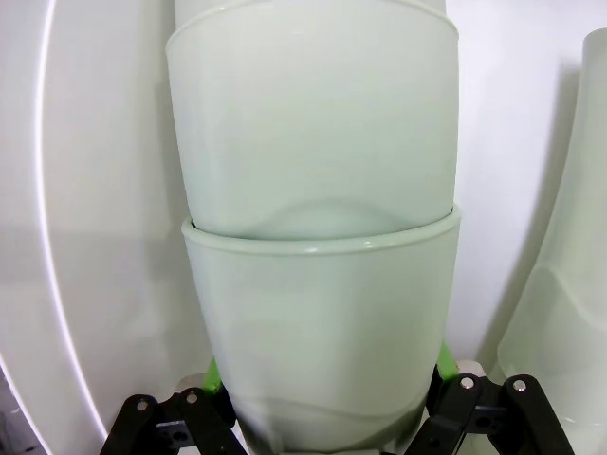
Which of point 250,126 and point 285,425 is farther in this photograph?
point 285,425

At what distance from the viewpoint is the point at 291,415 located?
84mm

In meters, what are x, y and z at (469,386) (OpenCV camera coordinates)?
(0.051, 0.047, 0.090)

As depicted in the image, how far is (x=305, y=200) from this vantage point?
2.55 inches

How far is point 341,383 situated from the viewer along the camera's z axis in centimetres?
7.8

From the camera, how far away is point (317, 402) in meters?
0.08

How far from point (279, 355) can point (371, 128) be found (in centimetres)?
5.4

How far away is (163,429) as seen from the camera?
0.09 m

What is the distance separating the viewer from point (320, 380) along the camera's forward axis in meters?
0.08

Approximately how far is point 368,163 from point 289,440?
0.263ft

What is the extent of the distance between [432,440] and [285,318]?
1.98 inches

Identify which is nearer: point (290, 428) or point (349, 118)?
point (349, 118)

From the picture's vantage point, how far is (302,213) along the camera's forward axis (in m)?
0.07

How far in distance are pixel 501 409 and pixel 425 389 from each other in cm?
2.6

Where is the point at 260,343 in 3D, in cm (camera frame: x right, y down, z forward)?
(-1.0, 2.6, 7.7)

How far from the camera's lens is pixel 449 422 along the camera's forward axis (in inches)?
3.04

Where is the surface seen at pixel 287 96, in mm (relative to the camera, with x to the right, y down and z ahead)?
(-3, -25, 58)

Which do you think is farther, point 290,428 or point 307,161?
point 290,428

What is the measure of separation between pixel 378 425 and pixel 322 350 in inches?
1.48

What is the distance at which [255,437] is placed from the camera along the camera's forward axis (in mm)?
97

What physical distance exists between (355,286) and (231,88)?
4.6cm
